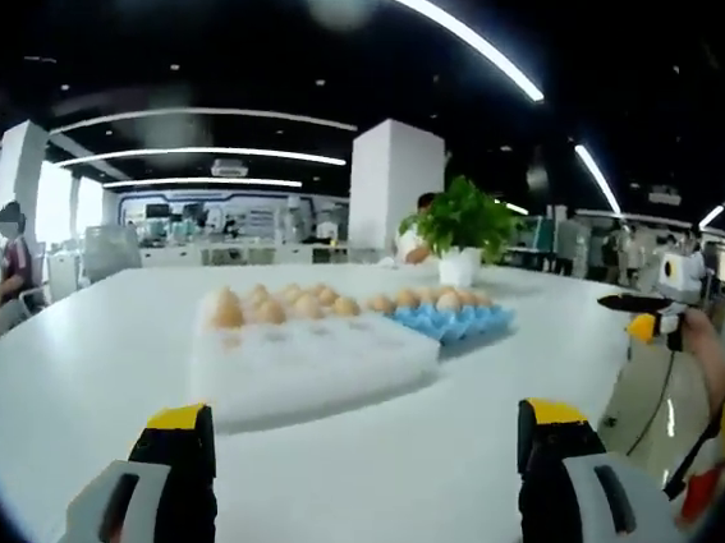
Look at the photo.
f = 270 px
depth of the point at (x=129, y=233) 153 cm
I'd like to know which is nearer the camera: the point at (x=344, y=156) or the point at (x=207, y=150). The point at (x=207, y=150)
Can you tell if the point at (x=482, y=449) is closer to the camera than the point at (x=154, y=433)? True or false? False
Estimate depth: the point at (x=347, y=143). 459 cm
What's the z-distance of the point at (x=458, y=461) from the camera? 14 cm
Between the point at (x=458, y=461) and the point at (x=154, y=433), what's the distance? 18 cm
